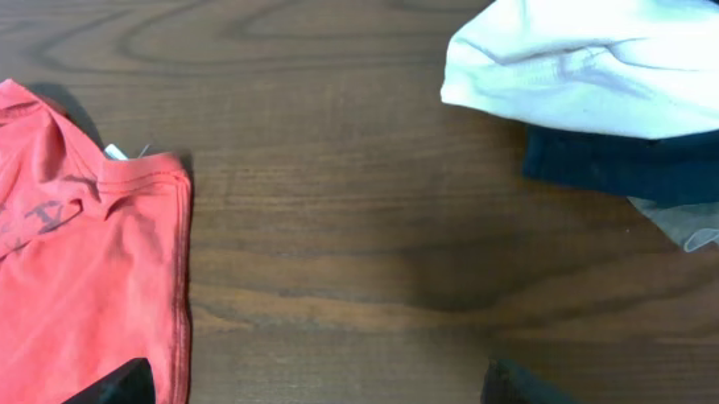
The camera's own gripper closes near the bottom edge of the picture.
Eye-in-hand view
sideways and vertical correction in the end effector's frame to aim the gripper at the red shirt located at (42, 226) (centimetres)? 20.7 centimeters to the left, then 5.6 centimeters down
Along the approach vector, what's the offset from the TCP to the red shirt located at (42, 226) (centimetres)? About 22.2 centimeters
